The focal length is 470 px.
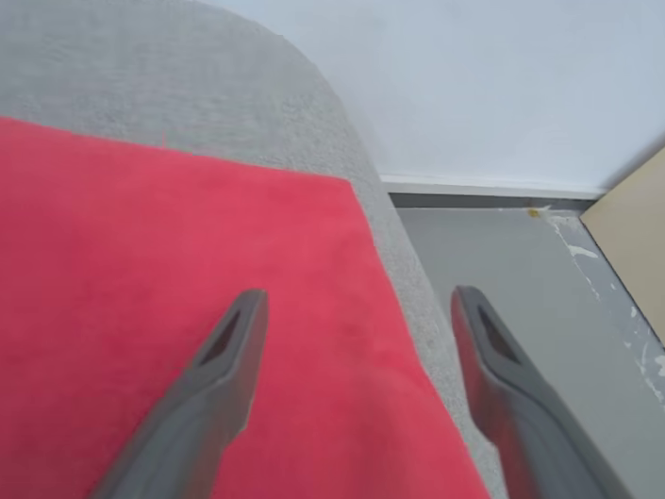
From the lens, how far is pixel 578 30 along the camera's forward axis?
18.56 inches

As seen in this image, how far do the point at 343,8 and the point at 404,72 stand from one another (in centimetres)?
9.1

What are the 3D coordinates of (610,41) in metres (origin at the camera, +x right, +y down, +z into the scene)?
(0.301, -0.226, 0.488)

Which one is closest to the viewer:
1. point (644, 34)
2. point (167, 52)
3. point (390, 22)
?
point (167, 52)

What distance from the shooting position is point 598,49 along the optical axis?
49.3 cm

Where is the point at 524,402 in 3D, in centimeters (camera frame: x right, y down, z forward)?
(3.2, 2.5, 7.3)

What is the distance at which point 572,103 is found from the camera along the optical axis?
1.809 ft

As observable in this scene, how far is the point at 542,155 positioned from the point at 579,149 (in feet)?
0.18

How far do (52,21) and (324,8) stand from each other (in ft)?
0.75

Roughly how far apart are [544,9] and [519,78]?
7.4 centimetres

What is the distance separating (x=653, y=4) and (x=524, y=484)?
0.58m

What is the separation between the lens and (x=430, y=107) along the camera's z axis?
0.51m

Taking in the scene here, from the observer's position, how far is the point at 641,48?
0.50 m

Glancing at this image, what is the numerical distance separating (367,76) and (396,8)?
6.8 cm

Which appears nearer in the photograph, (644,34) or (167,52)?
(167,52)

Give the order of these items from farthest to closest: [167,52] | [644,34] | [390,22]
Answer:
[644,34] → [390,22] → [167,52]

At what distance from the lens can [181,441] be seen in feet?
0.24

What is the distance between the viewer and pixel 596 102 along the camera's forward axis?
21.94 inches

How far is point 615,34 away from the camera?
481mm

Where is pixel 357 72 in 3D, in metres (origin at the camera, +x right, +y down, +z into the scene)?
(0.026, -0.172, 0.462)

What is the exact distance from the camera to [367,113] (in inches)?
19.76
